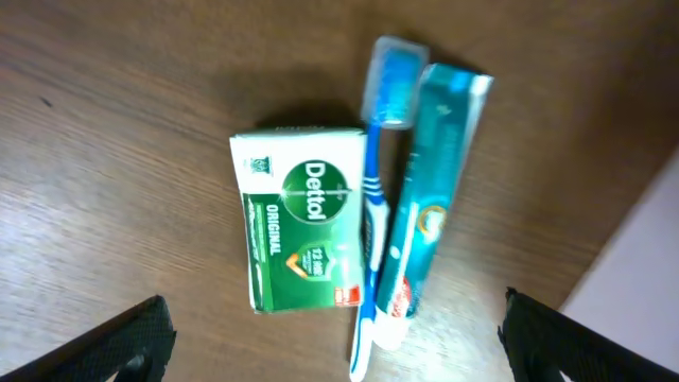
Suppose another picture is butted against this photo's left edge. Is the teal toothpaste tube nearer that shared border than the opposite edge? no
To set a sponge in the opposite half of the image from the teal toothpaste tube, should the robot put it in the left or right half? left
